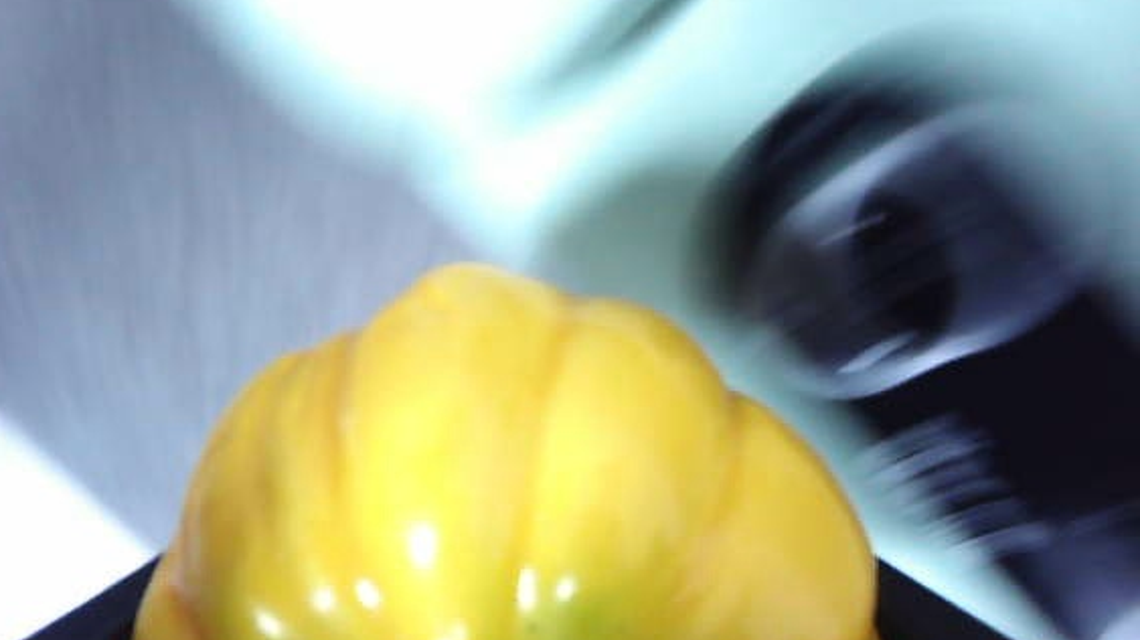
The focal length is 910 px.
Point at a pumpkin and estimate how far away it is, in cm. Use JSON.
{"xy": [513, 566], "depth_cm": 7.5}
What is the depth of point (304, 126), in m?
0.211
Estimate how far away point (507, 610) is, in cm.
7.4
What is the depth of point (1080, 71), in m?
0.134
